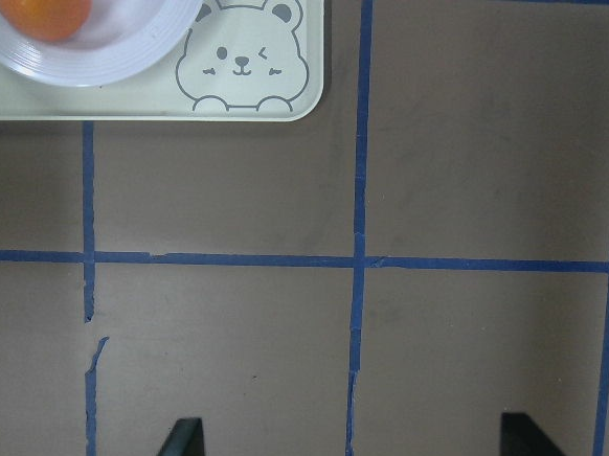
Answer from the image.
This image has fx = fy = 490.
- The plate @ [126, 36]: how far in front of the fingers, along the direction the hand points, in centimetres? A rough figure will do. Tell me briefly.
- 28 cm along the approach axis.
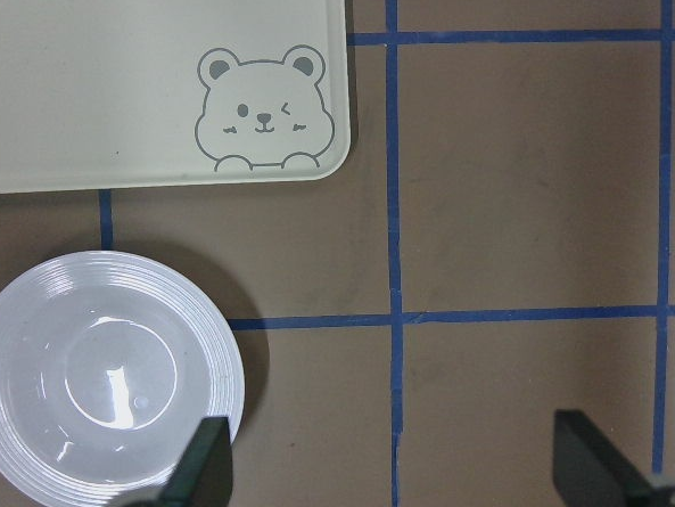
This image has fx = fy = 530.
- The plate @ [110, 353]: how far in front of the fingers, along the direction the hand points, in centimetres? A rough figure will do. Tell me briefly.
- 28 cm along the approach axis.
